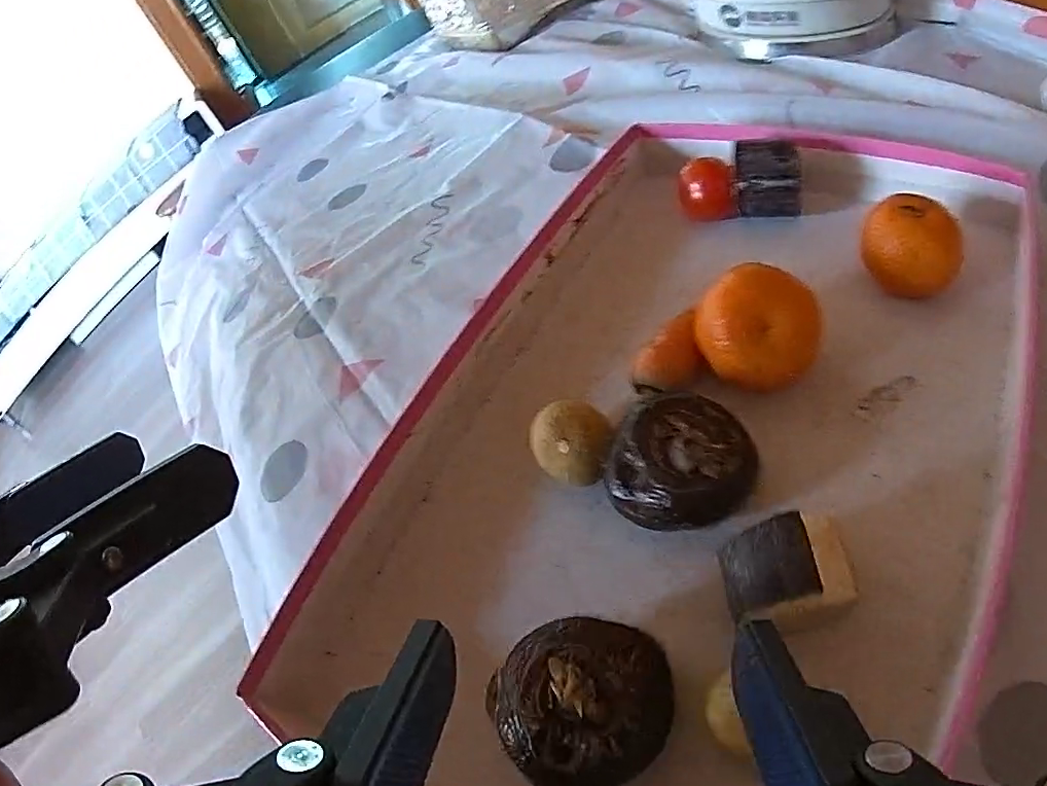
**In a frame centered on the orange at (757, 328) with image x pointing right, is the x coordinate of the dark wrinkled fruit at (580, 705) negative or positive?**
negative

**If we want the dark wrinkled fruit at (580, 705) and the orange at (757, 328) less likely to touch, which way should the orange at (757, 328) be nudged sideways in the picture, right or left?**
right

